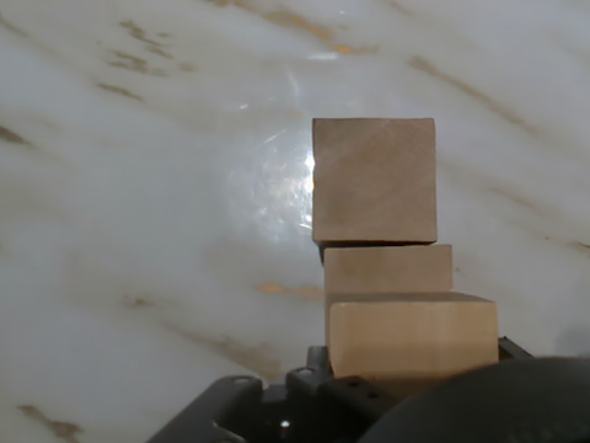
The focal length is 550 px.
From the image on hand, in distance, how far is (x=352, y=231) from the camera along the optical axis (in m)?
0.26

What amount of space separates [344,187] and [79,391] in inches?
7.55

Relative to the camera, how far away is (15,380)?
0.32m

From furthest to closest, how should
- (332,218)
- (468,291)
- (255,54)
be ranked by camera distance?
(255,54)
(468,291)
(332,218)

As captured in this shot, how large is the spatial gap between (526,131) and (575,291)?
0.09 meters

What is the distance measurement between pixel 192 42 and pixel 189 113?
43mm

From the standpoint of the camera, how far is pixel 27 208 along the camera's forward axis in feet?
1.09

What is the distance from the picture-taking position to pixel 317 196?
258 millimetres

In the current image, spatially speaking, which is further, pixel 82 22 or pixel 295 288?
pixel 82 22

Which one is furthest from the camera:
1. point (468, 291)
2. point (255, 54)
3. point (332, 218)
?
point (255, 54)

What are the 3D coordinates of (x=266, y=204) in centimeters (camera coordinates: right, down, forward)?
(-1.7, -1.0, 32.1)

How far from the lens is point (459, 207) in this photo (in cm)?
31.2

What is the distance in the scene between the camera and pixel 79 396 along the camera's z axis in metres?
0.32

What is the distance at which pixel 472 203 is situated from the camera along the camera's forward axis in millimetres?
312

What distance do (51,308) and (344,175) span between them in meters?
0.19

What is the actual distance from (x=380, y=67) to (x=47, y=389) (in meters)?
0.26

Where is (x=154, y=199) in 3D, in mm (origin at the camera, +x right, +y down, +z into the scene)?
(-82, -12, 326)

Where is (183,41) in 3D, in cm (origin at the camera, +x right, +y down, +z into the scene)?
(-6.6, -10.7, 33.4)

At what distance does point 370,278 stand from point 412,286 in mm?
19

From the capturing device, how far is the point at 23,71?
340mm

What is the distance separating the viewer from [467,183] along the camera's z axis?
12.34 inches

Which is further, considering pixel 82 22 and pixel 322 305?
pixel 82 22

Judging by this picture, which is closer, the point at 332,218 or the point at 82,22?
the point at 332,218
